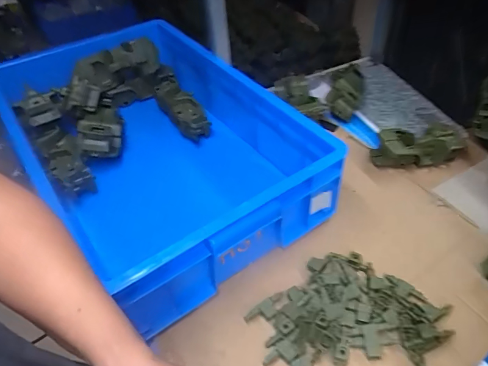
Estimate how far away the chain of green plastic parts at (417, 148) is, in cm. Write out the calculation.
Edges: (370, 151), (466, 142)
Real span ≈ 19.3 cm
Span in pixels = √((466 − 370)² + (151 − 142)²) = 96 px
Focal length ≈ 380 px
Distance from the camera = focal length × real span ÷ span in pixels = 380 × 19.3 ÷ 96 = 76.4 cm
